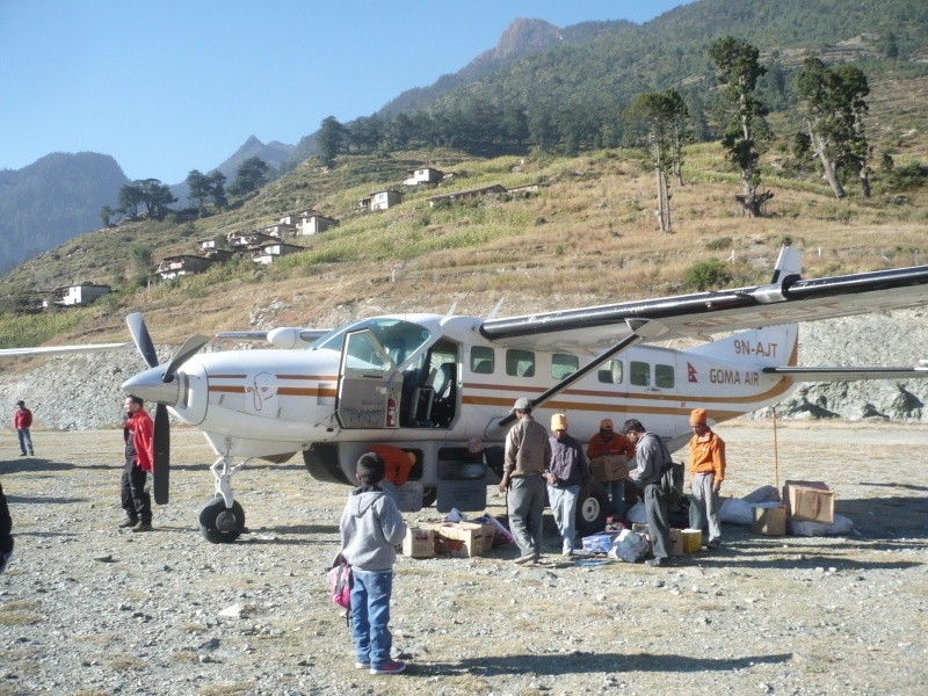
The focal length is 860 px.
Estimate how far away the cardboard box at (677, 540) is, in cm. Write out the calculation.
Edges: (675, 528), (677, 556)
True size ≈ 31.7 cm
Size in pixels = sqrt((677 - 675)^2 + (556 - 528)^2) = 28 px
Depth = focal length * true size / size in pixels = 860 * 31.7 / 28 = 973.6 cm
